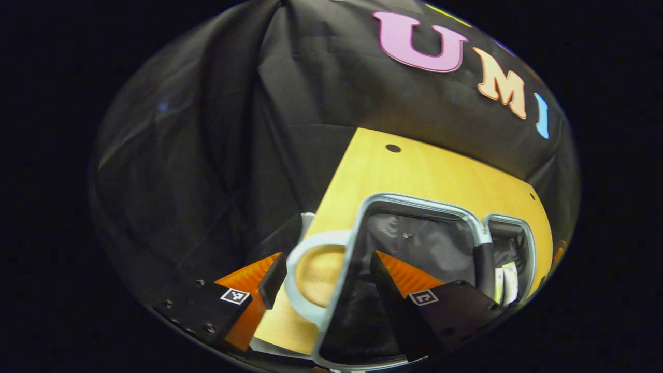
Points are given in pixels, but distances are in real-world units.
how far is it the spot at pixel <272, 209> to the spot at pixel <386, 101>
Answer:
Around 0.738 m
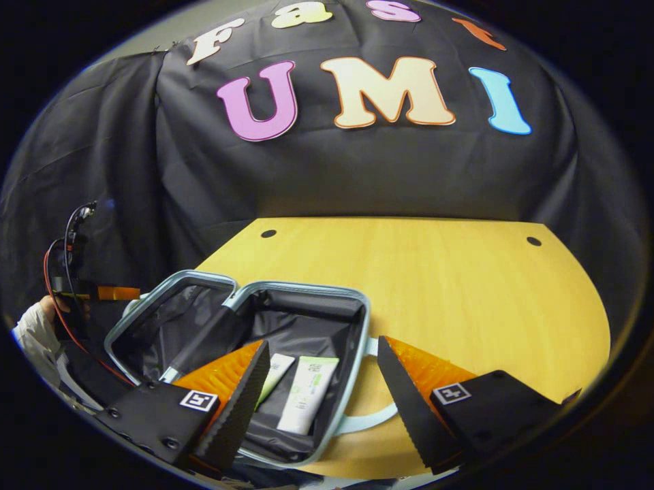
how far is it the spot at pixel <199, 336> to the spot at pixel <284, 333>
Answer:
Around 0.148 m
